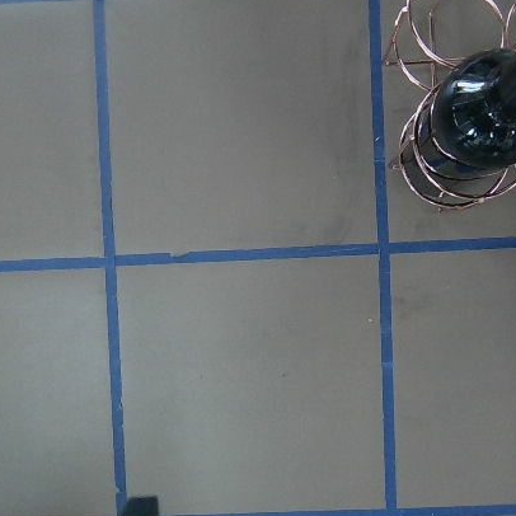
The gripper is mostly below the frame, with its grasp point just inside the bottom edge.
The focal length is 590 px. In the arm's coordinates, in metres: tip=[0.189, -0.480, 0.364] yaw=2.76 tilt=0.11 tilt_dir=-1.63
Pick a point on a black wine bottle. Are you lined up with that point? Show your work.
Black wine bottle: at (493, 107)
Spot straight below the gripper: (321, 358)
Gap right in the image ~ 0.098 m
Gap up in the image ~ 0.162 m
Image right, in the arm's axes = (cos(yaw), sin(yaw)) = (cos(2.76), sin(2.76)) = (-0.928, 0.372)
Image up, in the arm's axes = (-sin(yaw), cos(yaw)) = (-0.372, -0.928)
Move = gap right * image right + gap up * image up = 0.098 * (-0.928, 0.372) + 0.162 * (-0.372, -0.928) = (-0.151, -0.114) m
Goal = tip + move = (0.189, -0.480) + (-0.151, -0.114) = (0.038, -0.594) m
Distance to move = sqrt((-0.151)**2 + (-0.114)**2) = 0.189 m
Lined up (within 0.02 m)? 0.189 >= 0.02, so no
